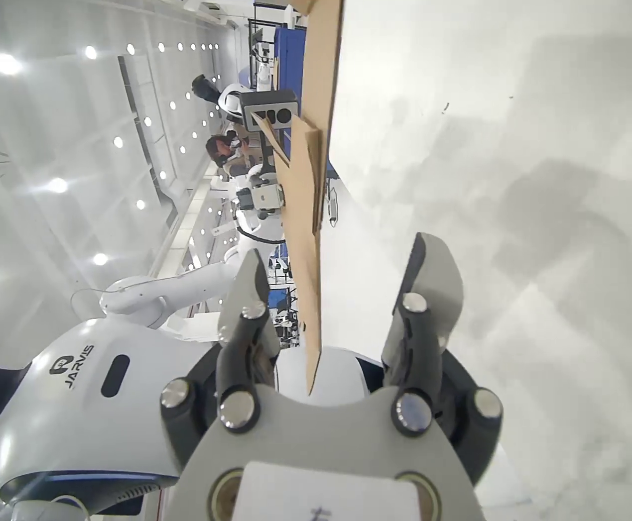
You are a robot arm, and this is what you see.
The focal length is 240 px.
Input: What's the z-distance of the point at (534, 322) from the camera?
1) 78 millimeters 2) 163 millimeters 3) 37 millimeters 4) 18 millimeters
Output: 2
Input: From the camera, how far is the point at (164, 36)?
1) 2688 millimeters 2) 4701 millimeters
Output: 2
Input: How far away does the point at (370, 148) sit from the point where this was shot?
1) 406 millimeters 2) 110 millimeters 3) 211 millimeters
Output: 1
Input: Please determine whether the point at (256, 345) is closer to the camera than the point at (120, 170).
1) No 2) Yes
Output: 2
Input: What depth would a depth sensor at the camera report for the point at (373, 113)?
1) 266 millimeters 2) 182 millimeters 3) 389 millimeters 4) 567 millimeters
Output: 3
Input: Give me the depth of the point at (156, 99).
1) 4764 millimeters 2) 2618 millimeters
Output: 1
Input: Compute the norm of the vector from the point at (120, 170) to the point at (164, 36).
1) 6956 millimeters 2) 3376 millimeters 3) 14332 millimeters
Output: 2
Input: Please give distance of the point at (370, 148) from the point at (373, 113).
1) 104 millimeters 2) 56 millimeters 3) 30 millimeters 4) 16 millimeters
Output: 2
